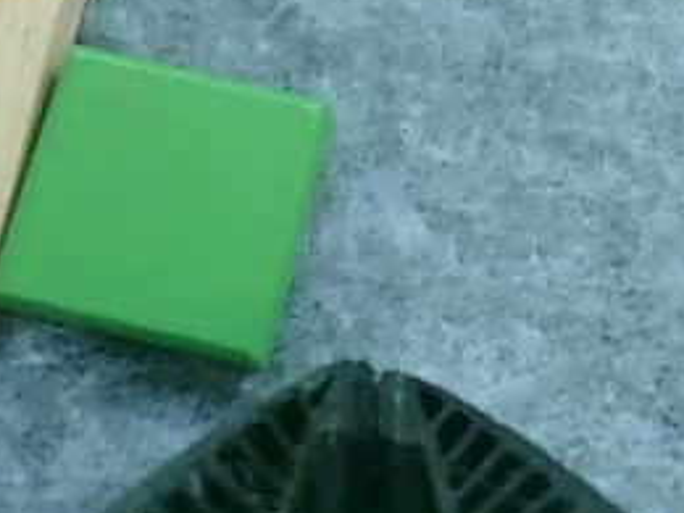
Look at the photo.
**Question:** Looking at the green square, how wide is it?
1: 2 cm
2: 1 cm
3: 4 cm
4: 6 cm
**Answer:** 3: 4 cm

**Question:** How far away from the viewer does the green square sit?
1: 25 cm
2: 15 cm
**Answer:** 2: 15 cm

